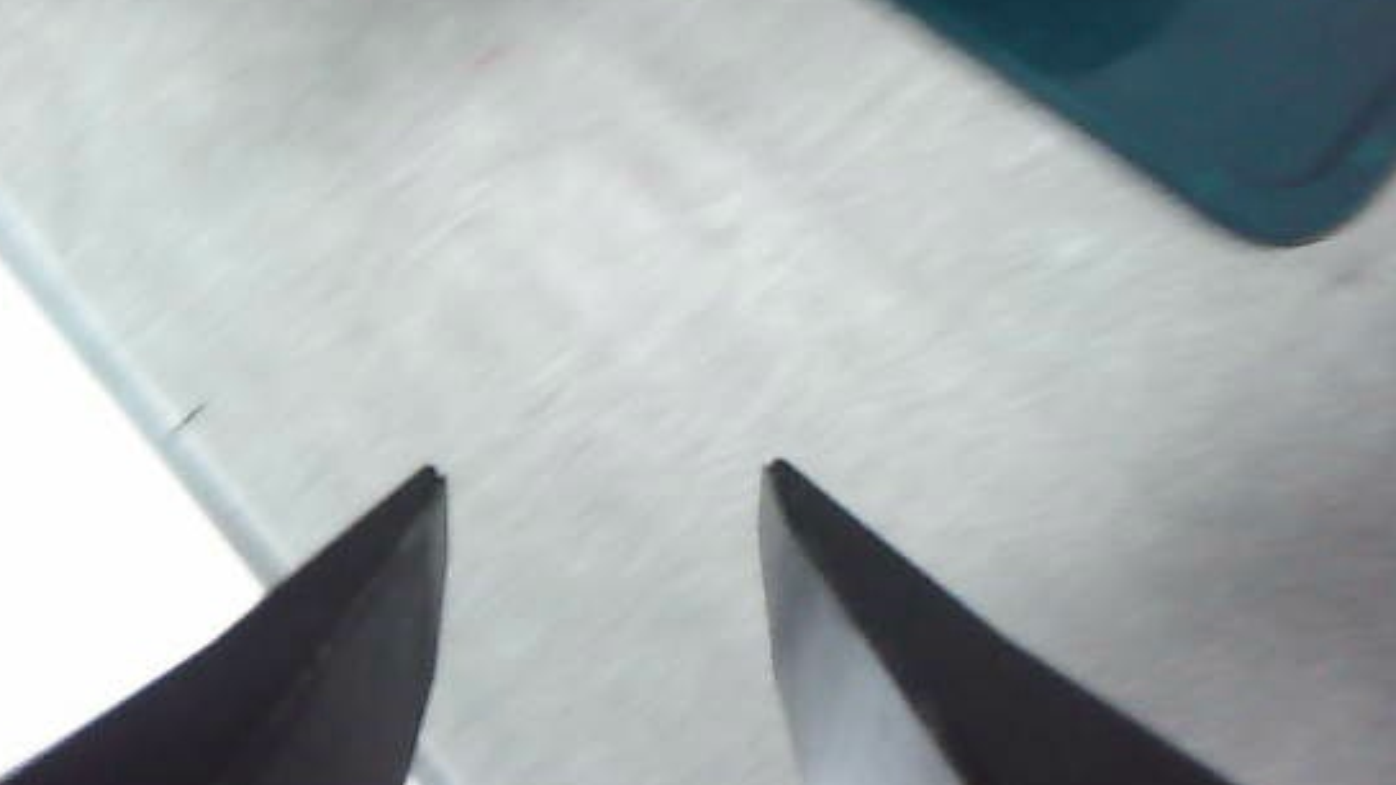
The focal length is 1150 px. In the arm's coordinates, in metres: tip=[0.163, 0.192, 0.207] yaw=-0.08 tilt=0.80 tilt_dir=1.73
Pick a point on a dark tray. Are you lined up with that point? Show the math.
Dark tray: pixel (1212, 24)
Spot straight below the gripper: (769, 629)
Gap right in the picture: about 0.127 m
Gap up in the picture: about 0.155 m
Picture right, in the arm's axes = (cos(yaw), sin(yaw)) = (cos(-0.08), sin(-0.08)) = (0.997, -0.080)
Picture up, in the arm's axes = (-sin(yaw), cos(yaw)) = (0.080, 0.997)
Move = gap right * picture right + gap up * picture up = 0.127 * (0.997, -0.080) + 0.155 * (0.080, 0.997) = (0.139, 0.144) m
Target = tip + move = (0.163, 0.192) + (0.139, 0.144) = (0.302, 0.336) m
Distance to move = sqrt(0.139^2 + 0.144^2) = 0.200 m
Lined up (within 0.02 m)? 0.200 >= 0.02, so no
